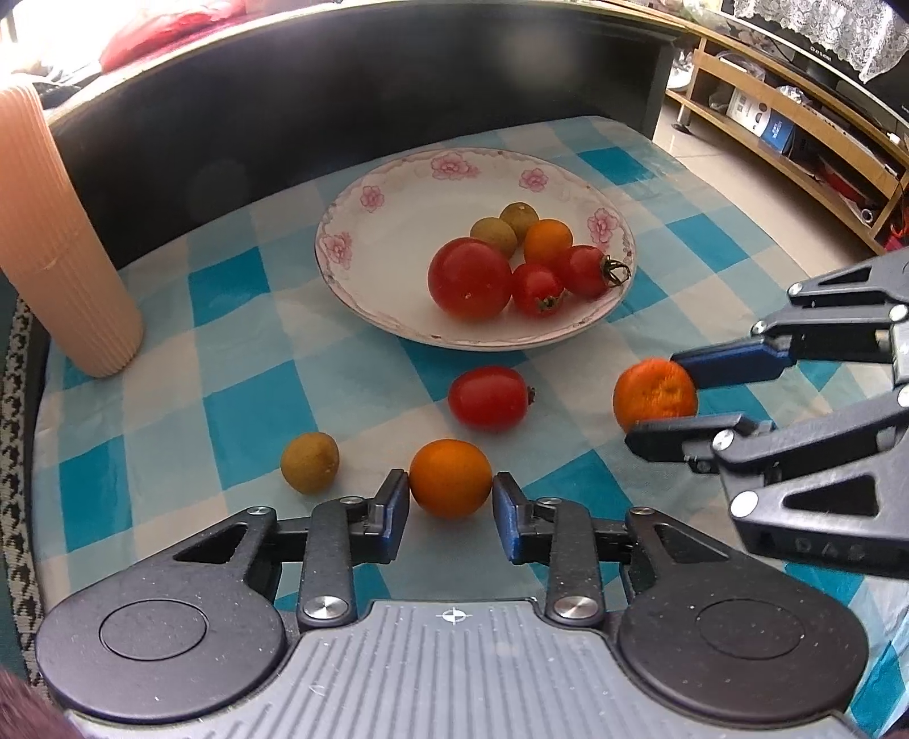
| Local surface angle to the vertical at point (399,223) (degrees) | 79 |
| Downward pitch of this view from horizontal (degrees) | 57 |
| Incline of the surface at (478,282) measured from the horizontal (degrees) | 48 |
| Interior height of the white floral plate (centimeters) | 2.8 |
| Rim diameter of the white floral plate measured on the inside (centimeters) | 17.7 |
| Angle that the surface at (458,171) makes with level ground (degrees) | 44 |
